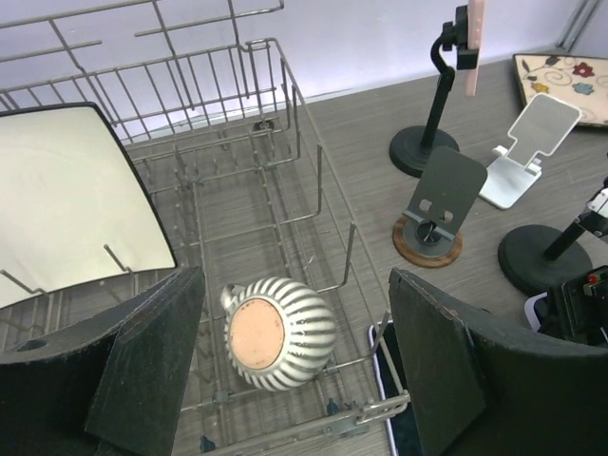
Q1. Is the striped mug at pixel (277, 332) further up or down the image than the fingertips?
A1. The striped mug at pixel (277, 332) is further down in the image.

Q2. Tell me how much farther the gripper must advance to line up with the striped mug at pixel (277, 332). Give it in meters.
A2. The striped mug at pixel (277, 332) is 0.050 m ahead.

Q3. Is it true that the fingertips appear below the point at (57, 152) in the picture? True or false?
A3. True.

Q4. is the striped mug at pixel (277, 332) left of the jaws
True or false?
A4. True.

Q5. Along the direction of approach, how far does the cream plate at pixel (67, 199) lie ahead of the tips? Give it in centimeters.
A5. 17.2 cm from the fingertips.

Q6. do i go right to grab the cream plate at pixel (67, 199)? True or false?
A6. False.

